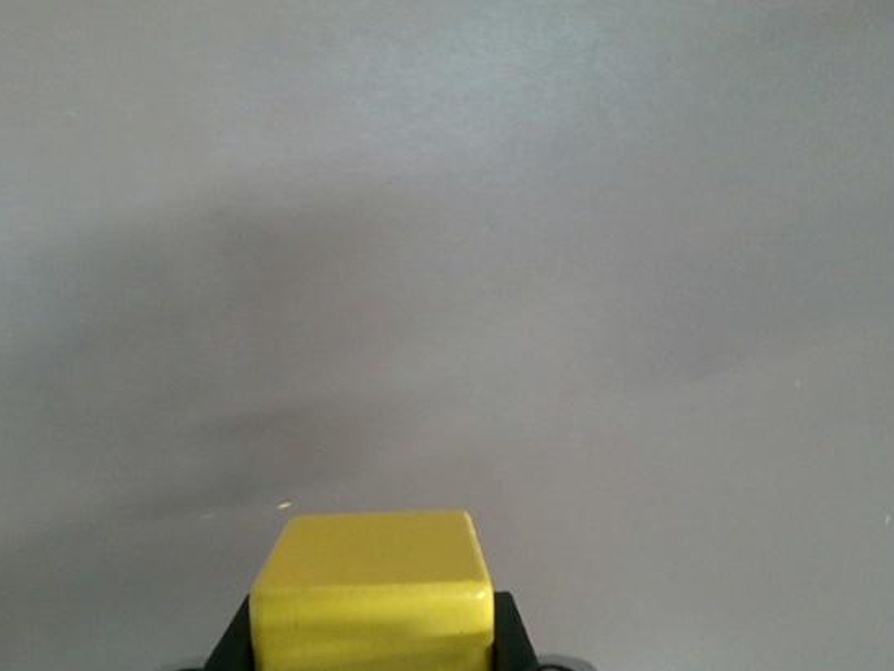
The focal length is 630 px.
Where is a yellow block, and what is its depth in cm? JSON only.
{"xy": [373, 605], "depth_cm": 12.7}
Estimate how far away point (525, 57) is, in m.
0.298
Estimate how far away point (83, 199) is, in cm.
30.6
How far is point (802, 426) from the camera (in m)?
0.380
